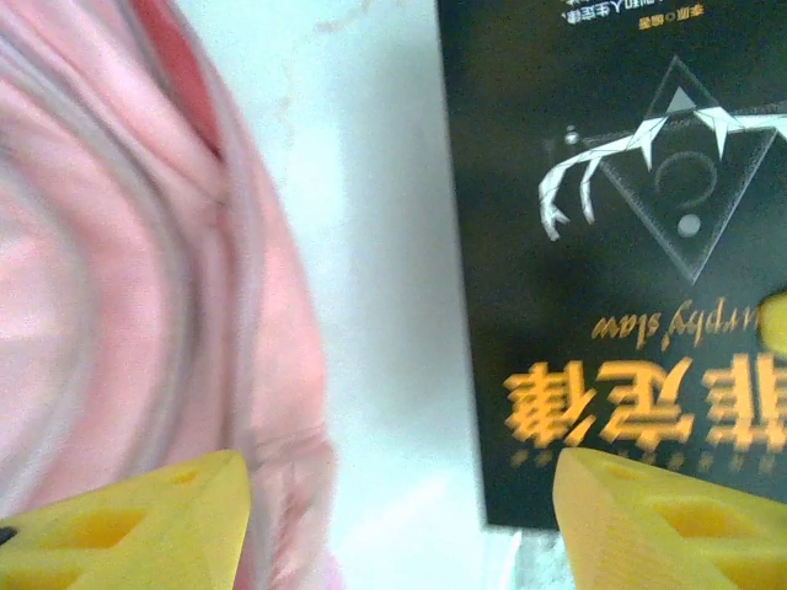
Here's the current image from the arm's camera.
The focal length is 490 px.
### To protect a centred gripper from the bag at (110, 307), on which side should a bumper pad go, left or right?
left

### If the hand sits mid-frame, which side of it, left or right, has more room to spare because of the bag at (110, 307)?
right

